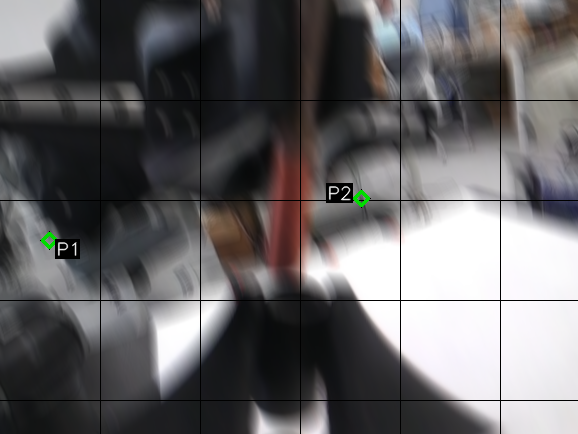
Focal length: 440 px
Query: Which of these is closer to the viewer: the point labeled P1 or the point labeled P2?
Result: point labeled P1
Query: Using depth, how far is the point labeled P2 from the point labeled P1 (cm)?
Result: 167.0
